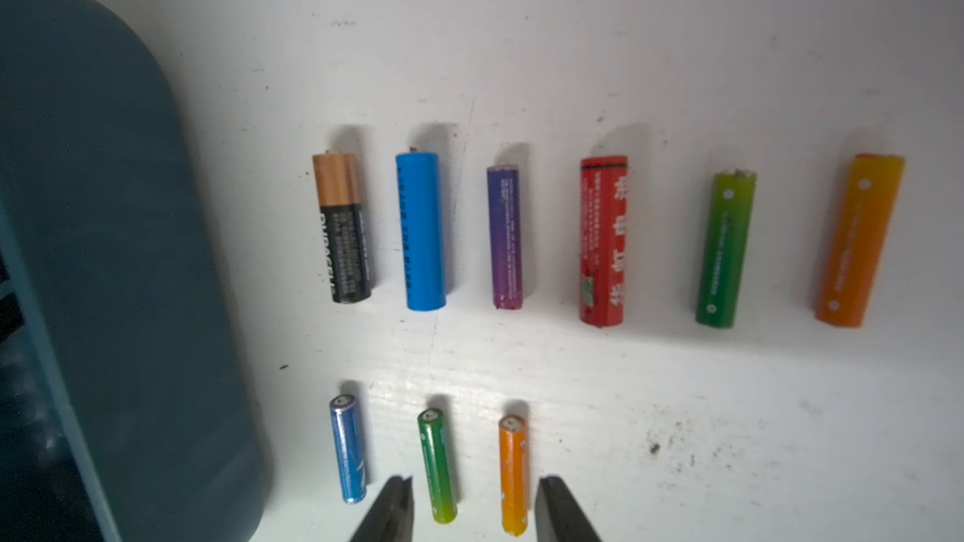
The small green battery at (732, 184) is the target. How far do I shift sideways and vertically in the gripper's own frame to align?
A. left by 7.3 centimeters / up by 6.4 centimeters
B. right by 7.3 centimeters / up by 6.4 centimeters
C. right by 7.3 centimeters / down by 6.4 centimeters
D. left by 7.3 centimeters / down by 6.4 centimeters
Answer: B. right by 7.3 centimeters / up by 6.4 centimeters
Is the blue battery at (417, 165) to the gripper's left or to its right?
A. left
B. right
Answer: A. left
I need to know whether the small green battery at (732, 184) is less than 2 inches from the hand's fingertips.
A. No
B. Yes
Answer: A. No
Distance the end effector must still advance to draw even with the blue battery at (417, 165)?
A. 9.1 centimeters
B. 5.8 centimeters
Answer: B. 5.8 centimeters
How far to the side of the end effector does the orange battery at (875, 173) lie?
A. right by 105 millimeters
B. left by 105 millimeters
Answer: A. right by 105 millimeters
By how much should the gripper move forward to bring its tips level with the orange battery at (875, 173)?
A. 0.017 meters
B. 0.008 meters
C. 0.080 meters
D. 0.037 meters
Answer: D. 0.037 meters
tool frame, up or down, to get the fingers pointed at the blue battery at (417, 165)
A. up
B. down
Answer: A. up
